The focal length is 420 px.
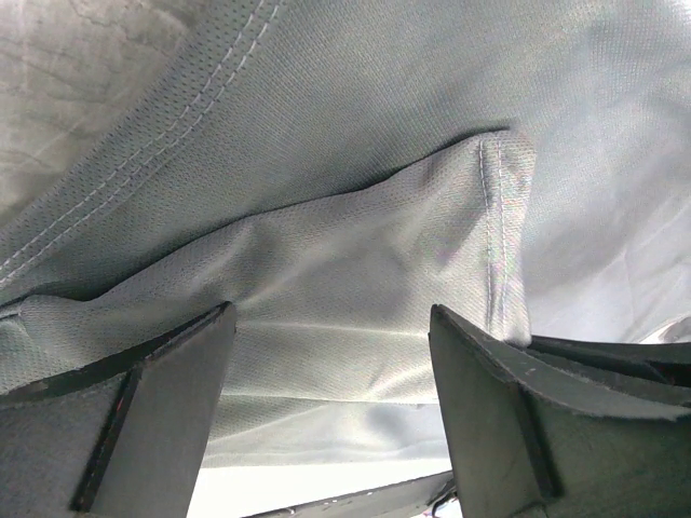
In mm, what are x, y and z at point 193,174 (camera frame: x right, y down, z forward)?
(-36, -21, 101)

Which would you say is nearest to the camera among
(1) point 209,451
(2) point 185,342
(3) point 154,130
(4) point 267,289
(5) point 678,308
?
(3) point 154,130

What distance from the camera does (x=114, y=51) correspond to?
8.2 cm

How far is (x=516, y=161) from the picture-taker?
0.485 feet

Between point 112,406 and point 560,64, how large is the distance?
155 millimetres

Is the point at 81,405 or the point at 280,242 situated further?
the point at 280,242

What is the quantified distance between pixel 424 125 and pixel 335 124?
31 mm

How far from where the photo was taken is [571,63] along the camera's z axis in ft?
0.45

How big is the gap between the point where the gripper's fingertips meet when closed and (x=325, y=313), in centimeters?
1.3

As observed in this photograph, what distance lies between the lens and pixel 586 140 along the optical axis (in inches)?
6.78

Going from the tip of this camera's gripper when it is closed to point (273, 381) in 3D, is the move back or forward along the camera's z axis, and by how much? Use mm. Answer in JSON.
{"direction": "forward", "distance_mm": 21}

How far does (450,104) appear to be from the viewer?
0.411 ft

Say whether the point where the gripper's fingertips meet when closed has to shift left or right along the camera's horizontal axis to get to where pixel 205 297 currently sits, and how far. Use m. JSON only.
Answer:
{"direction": "left", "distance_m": 0.036}

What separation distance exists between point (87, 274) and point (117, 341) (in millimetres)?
23

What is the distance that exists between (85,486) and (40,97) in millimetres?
72

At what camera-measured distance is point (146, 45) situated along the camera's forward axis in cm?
8.3

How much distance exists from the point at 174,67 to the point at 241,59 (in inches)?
0.50

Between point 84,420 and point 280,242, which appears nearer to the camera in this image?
point 84,420

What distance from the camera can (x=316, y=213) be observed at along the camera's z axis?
12.9 cm

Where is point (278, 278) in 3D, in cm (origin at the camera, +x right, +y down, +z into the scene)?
(-2.1, 0.6, 13.8)

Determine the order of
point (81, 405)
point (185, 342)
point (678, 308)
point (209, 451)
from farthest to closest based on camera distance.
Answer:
point (678, 308)
point (209, 451)
point (185, 342)
point (81, 405)

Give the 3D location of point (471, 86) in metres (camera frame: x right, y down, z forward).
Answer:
(0.038, -0.052, 0.124)

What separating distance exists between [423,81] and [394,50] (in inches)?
0.57

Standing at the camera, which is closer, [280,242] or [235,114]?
[235,114]

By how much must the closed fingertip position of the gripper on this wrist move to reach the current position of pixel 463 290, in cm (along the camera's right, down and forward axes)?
(5.6, -0.6, 2.6)

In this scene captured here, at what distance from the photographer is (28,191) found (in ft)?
0.30

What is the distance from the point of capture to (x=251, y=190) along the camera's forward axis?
115 millimetres
